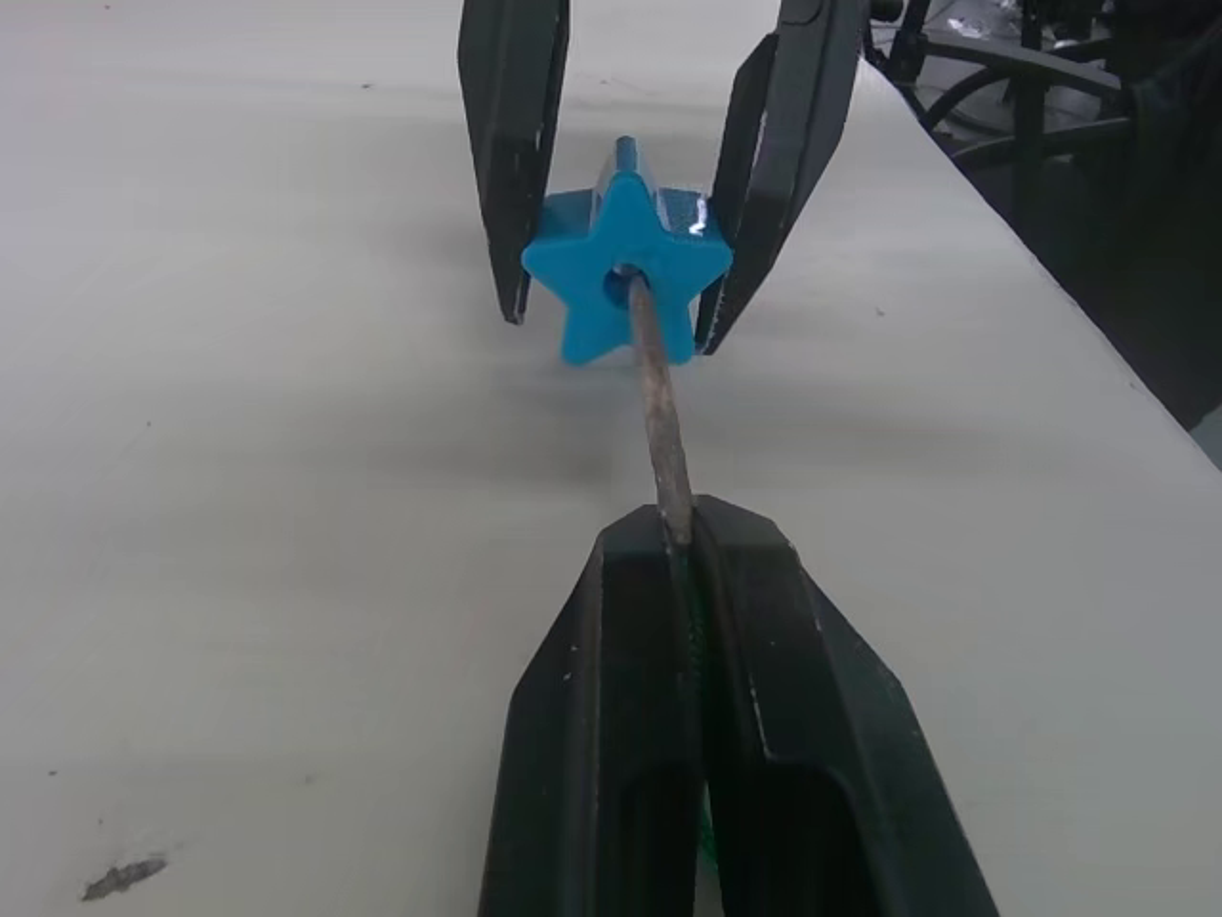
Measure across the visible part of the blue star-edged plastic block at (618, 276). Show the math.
True size: about 3.1 cm
Opposite edges: (583, 363), (654, 188)
Size in pixels = sqrt((654 - 583)^2 + (363 - 188)^2) = 189 px
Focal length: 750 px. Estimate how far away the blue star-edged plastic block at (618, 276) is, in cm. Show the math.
Depth = focal length * true size / size in pixels = 750 * 3.1 / 189 = 12.3 cm
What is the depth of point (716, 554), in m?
0.075
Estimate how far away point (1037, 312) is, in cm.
17.8
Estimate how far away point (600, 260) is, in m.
0.118
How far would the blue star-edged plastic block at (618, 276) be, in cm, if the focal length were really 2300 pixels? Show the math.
Depth = focal length * true size / size in pixels = 2300 * 3.1 / 189 = 37.7 cm
